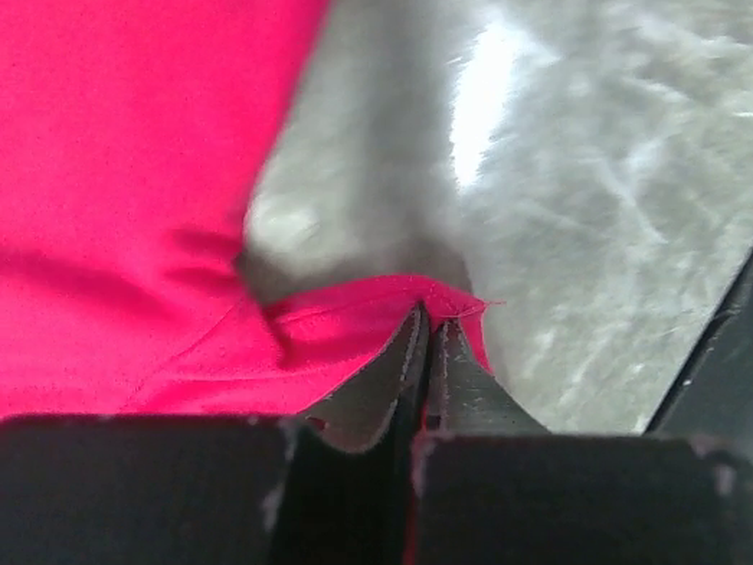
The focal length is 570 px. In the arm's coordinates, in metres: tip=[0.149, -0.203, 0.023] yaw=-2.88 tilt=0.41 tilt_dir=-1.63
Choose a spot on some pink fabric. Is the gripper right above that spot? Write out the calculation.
Pink fabric: at (159, 28)
Spot straight below the gripper: (431, 292)
Offset right in the picture ≈ -0.058 m
Offset up in the picture ≈ 0.073 m
Picture right, in the arm's axes = (cos(yaw), sin(yaw)) = (cos(-2.88), sin(-2.88)) = (-0.966, -0.259)
Picture up, in the arm's axes = (-sin(yaw), cos(yaw)) = (0.259, -0.966)
Move = offset right × picture right + offset up × picture up = -0.058 × (-0.966, -0.259) + 0.073 × (0.259, -0.966) = (0.075, -0.055) m
Target = tip + move = (0.149, -0.203) + (0.075, -0.055) = (0.224, -0.258) m
Distance to move = √(0.075² + (-0.055)²) = 0.093 m
Lined up (within 0.02 m)? 0.093 ≥ 0.02, so no
